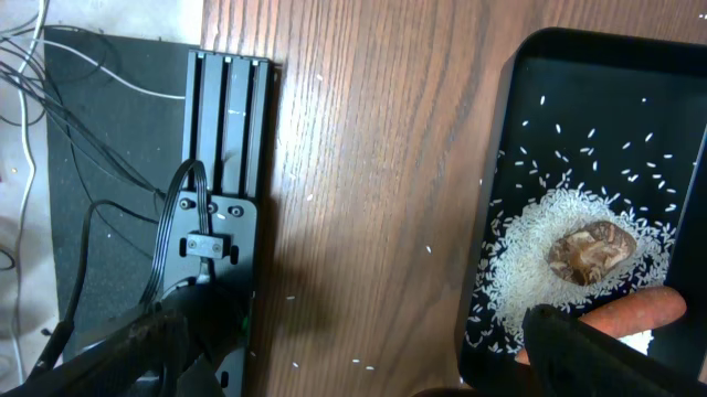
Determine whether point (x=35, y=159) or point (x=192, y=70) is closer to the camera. point (x=192, y=70)
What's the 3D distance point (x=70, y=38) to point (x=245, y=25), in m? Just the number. 0.760
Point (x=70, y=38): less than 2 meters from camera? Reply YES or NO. YES
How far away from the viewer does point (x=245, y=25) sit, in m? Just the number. 0.272
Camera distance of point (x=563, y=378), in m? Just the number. 0.080
